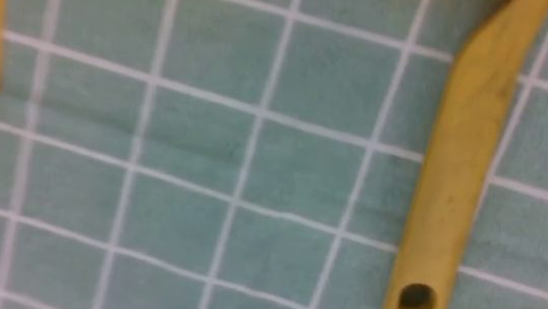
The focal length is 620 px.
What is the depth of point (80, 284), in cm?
28.9
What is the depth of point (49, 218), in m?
0.283
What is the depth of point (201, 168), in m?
0.266
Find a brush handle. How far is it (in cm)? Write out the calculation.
Pixel: (481, 84)
Endpoints: (435, 126), (495, 148)
Size in pixels = √((495 - 435)² + (148 - 126)²) = 64 px
Real size ≈ 2.4 cm
Depth = focal length × real size / size in pixels = 620 × 2.4 / 64 = 23.2 cm
